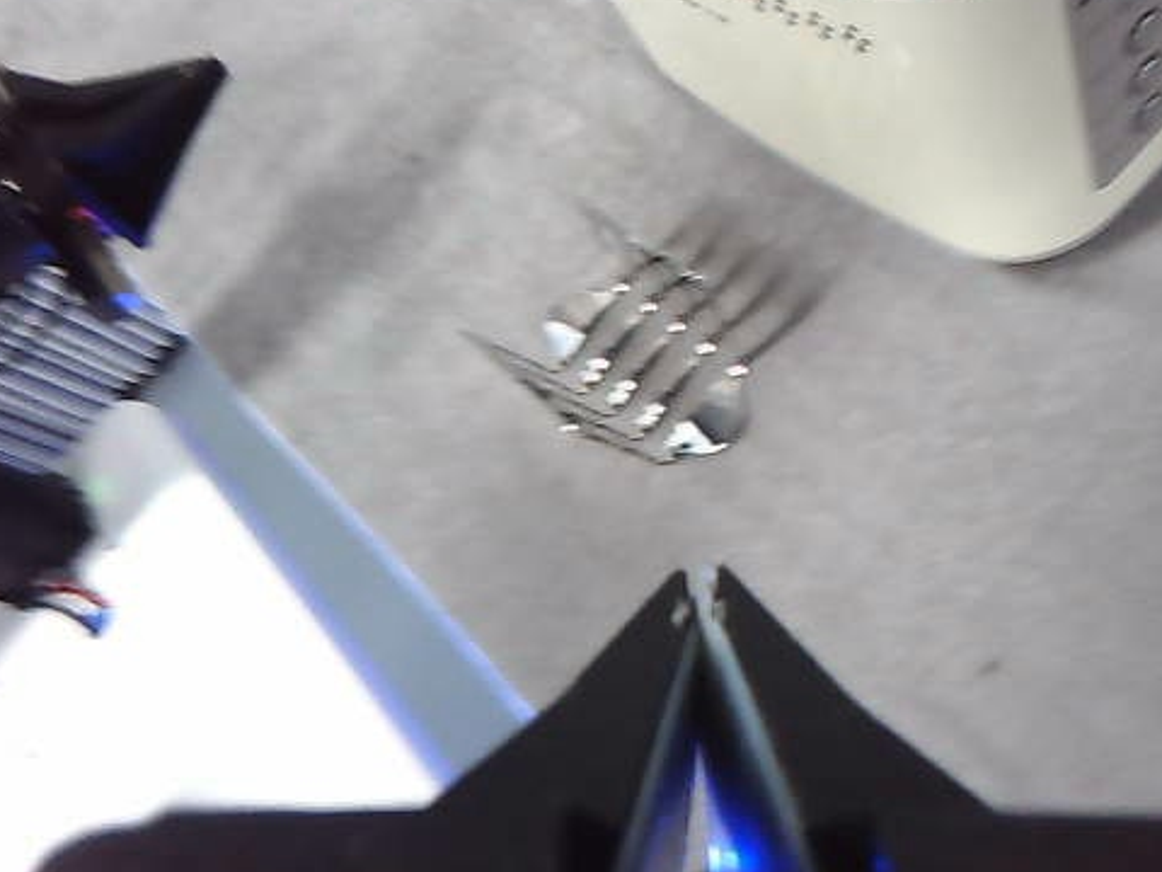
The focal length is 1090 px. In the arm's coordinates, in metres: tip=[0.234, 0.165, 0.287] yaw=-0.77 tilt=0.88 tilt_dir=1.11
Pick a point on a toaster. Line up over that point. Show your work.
Toaster: pixel (925, 6)
Spot straight below the gripper: (987, 835)
Error right in the picture ≈ 0.023 m (measured parallel to the ground, though from here the point appears left of the landing spot)
Error up in the picture ≈ 0.186 m
Picture right, in the arm's axes = (cos(yaw), sin(yaw)) = (cos(-0.77), sin(-0.77)) = (0.718, -0.696)
Picture up, in the arm's axes = (-sin(yaw), cos(yaw)) = (0.696, 0.718)
Move = error right · picture right + error up · picture up = 0.023 · (0.718, -0.696) + 0.186 · (0.696, 0.718) = (0.146, 0.118) m
Target = tip + move = (0.234, 0.165) + (0.146, 0.118) = (0.380, 0.283) m
Length of the move = √(0.146² + 0.118²) = 0.188 m
Lined up to begin with (within 0.02 m)? 0.188 ≥ 0.02, so no
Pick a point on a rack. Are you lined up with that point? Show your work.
Rack: pixel (647, 354)
Spot straight below the gripper: (987, 835)
Error right in the picture ≈ -0.126 m
Error up in the picture ≈ 0.197 m
Picture right, in the arm's axes = (cos(yaw), sin(yaw)) = (cos(-0.77), sin(-0.77)) = (0.718, -0.696)
Picture up, in the arm's axes = (-sin(yaw), cos(yaw)) = (0.696, 0.718)
Move = error right · picture right + error up · picture up = -0.126 · (0.718, -0.696) + 0.197 · (0.696, 0.718) = (0.047, 0.229) m
Target = tip + move = (0.234, 0.165) + (0.047, 0.229) = (0.281, 0.394) m
Length of the move = √(0.047² + 0.229²) = 0.234 m
Lined up (within 0.02 m)? 0.234 ≥ 0.02, so no
